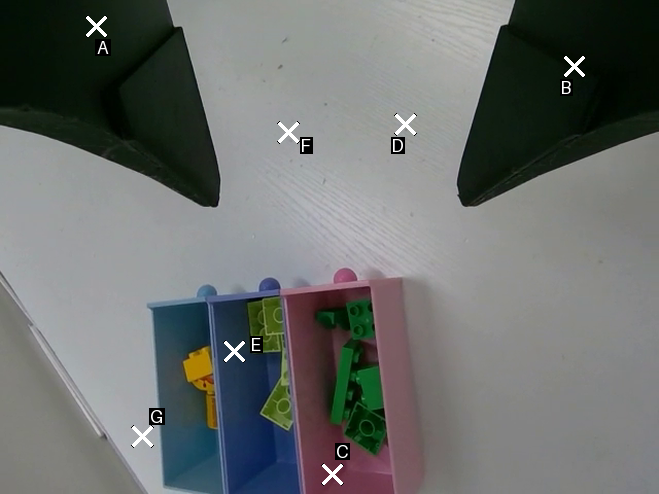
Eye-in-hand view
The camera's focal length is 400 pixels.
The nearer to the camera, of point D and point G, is point D.
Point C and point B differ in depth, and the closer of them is point B.
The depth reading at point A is 73 millimetres.
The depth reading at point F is 398 millimetres.
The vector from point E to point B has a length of 333 millimetres.
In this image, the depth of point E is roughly 357 millimetres.
